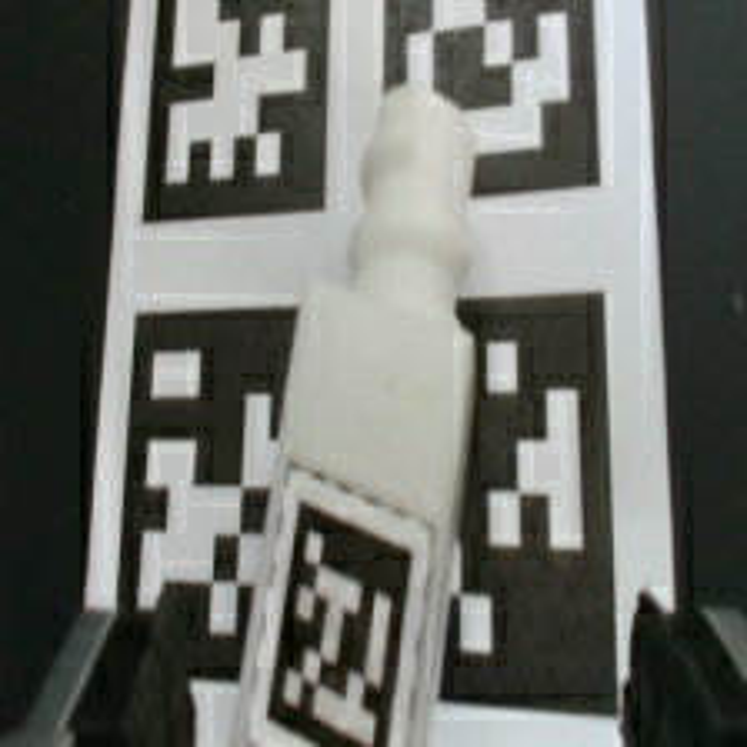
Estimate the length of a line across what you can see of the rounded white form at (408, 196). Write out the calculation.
Physical size ≈ 2.0 cm
Edges: (363, 189), (465, 205)
Size in the image = √((465 − 363)² + (205 − 189)²) = 103 px
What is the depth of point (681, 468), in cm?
10.4
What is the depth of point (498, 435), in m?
0.111
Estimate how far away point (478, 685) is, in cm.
10.6
